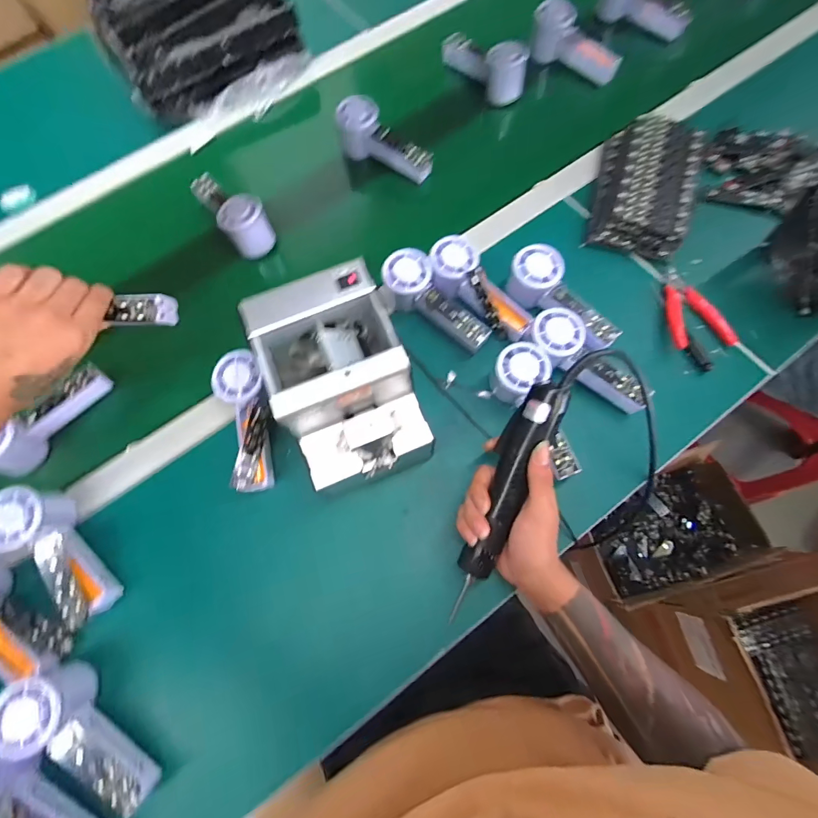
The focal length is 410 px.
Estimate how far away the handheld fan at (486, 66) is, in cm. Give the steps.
Edge pixels: (441, 56), (530, 56)
Physical size across the line of sight ≈ 13.9 cm
Size in pixels = 530 - 441 = 89 px
Distance = focal length × physical size / size in pixels = 410 × 13.9 / 89 = 64.0 cm
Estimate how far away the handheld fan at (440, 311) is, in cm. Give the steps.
Edge pixels: (389, 255), (474, 353)
Physical size across the line of sight ≈ 15.8 cm
Size in pixels = √((474 - 389)² + (353 - 255)²) = 130 px
Distance = focal length × physical size / size in pixels = 410 × 15.8 / 130 = 49.8 cm
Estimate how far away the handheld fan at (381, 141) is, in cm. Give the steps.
Edge pixels: (336, 107), (420, 185)
Physical size across the line of sight ≈ 16.9 cm
Size in pixels = √((420 - 336)² + (185 - 107)²) = 115 px
Distance = focal length × physical size / size in pixels = 410 × 16.9 / 115 = 60.3 cm
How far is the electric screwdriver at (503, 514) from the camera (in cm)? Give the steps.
Edge pixels: (557, 384), (450, 620)
Physical size across the line of sight ≈ 24.6 cm
Size in pixels = √((557 - 450)² + (620 - 384)²) = 259 px
Distance = focal length × physical size / size in pixels = 410 × 24.6 / 259 = 38.9 cm
